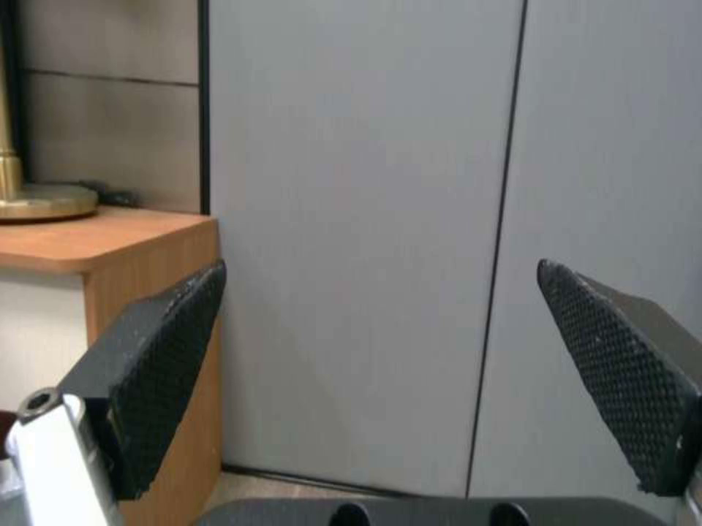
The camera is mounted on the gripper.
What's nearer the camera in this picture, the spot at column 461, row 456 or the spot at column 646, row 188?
the spot at column 646, row 188
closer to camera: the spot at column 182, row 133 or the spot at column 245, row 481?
the spot at column 182, row 133
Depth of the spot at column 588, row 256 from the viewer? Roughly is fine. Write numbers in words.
six hundred forty-two millimetres
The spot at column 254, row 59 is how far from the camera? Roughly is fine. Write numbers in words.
six hundred thirty-seven millimetres
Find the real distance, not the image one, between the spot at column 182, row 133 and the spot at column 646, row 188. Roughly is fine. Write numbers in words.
eight hundred thirty-five millimetres
